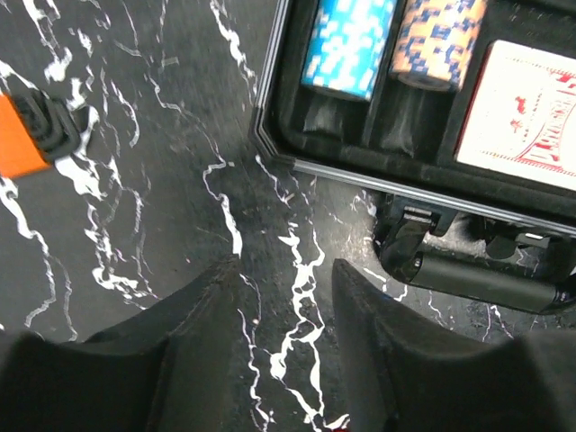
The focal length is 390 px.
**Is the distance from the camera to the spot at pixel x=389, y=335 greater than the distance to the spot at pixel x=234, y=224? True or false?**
False

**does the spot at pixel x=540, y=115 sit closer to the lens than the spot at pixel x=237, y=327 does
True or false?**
False

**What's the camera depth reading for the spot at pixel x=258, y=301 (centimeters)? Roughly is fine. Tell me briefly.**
About 27 centimetres from the camera.

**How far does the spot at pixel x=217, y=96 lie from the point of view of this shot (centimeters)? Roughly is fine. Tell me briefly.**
It's about 24 centimetres away.

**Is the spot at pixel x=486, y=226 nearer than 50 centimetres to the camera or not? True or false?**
True

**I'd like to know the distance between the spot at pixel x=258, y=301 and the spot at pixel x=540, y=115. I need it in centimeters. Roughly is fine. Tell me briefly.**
About 20 centimetres.

